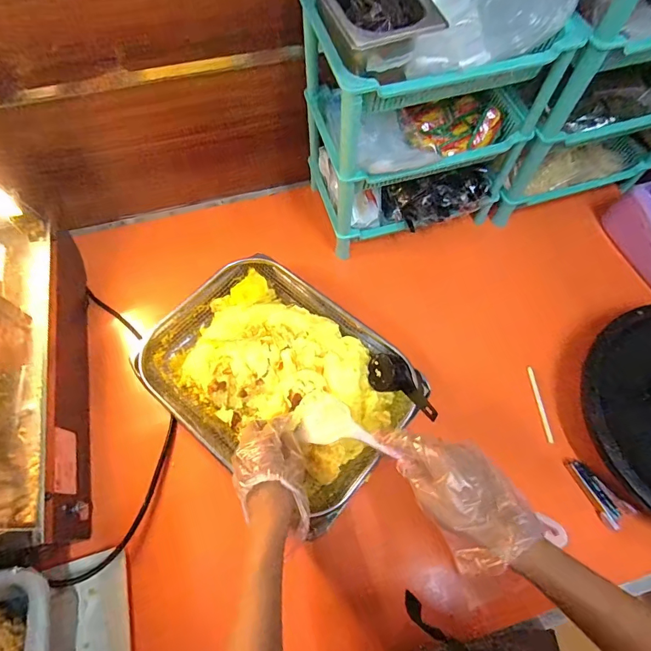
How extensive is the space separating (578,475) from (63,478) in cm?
69.0

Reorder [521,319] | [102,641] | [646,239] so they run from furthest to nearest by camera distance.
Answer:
1. [521,319]
2. [646,239]
3. [102,641]

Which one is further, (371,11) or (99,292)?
(99,292)

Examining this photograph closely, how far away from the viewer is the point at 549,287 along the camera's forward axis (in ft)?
2.857

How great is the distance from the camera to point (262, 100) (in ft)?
2.380

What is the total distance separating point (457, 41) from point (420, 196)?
23.1 cm

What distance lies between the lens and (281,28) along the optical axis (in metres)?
0.655

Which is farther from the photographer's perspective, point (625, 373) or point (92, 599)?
point (625, 373)

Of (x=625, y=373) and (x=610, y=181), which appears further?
(x=610, y=181)

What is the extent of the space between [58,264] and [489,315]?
856 millimetres

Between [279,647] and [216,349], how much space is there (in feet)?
1.268

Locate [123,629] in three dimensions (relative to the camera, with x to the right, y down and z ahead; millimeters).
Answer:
(-248, 373, 501)

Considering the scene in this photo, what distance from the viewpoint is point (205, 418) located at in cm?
60.3

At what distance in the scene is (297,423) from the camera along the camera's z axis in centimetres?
56.0

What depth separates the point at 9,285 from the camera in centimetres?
58.6

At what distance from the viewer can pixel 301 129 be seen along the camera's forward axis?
2.495 ft

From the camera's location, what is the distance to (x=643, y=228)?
71.0 centimetres

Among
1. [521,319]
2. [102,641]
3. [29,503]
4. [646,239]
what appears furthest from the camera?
[521,319]

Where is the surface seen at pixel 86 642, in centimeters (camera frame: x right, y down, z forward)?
(-29.0, 38.5, 49.6)

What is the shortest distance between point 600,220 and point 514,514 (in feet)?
2.148

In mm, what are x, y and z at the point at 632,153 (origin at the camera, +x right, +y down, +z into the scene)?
(557, -311, 741)

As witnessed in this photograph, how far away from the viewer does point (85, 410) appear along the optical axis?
0.615 m

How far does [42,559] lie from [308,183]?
745 millimetres
